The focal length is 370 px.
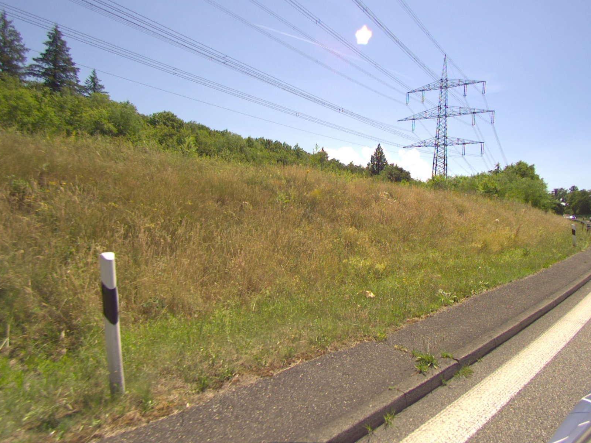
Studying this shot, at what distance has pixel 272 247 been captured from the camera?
7.53 m

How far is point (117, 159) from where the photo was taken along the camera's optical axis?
8.62 meters

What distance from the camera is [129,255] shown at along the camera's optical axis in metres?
5.55

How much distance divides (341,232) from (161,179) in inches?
174

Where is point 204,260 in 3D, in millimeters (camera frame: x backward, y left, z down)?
(-6326, 1569, 650)

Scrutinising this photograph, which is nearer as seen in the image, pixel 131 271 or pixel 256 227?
pixel 131 271

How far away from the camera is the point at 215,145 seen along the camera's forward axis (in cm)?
6232

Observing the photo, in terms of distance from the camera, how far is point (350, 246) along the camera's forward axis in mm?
9038

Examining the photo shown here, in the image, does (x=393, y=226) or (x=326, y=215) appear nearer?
(x=326, y=215)

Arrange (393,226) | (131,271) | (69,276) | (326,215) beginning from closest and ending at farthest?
(69,276) → (131,271) → (326,215) → (393,226)

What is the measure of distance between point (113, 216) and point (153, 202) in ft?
2.65

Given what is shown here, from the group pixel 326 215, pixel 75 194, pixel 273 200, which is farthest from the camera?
pixel 326 215

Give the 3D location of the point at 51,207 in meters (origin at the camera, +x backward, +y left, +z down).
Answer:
(-5.93, 3.91, -0.22)

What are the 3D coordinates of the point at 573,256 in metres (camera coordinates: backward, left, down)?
(-12.36, -9.44, 1.14)

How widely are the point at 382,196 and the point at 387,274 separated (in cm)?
512

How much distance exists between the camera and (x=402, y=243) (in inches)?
410

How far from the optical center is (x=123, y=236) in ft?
20.1

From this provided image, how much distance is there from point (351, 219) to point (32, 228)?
289 inches

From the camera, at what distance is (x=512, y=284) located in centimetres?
729

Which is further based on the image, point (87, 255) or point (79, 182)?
point (79, 182)

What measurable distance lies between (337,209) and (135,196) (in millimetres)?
5320

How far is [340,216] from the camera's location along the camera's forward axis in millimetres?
10017

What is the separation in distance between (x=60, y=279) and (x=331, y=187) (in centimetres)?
837
